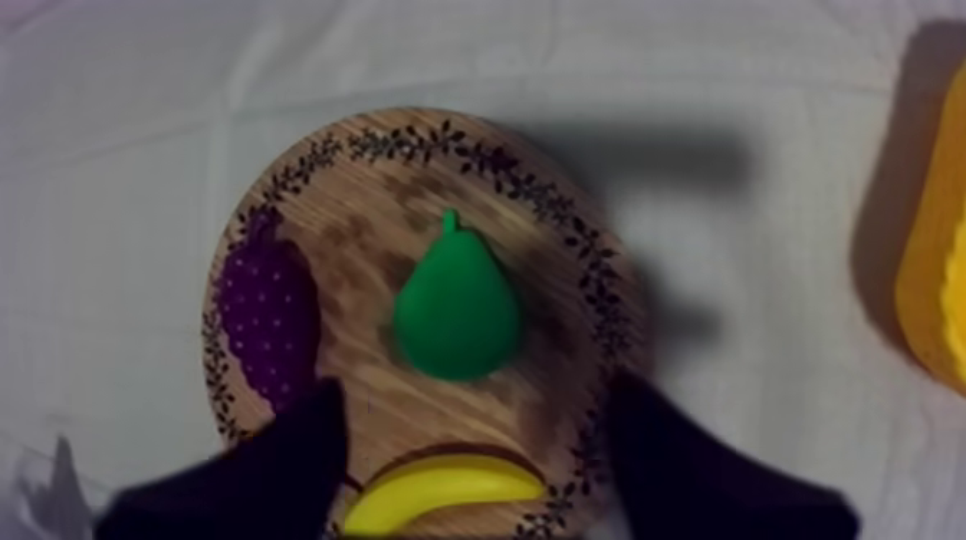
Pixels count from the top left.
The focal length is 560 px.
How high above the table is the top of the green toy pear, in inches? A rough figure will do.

2

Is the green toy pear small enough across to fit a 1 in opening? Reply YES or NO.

NO

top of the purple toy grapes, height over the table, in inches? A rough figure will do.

2

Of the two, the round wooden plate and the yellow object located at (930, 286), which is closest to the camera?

yellow object

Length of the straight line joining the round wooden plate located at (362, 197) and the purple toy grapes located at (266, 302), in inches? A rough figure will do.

3

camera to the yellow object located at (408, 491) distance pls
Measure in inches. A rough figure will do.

12

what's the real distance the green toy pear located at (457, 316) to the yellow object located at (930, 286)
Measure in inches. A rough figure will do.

9

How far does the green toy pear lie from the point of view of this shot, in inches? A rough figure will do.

11

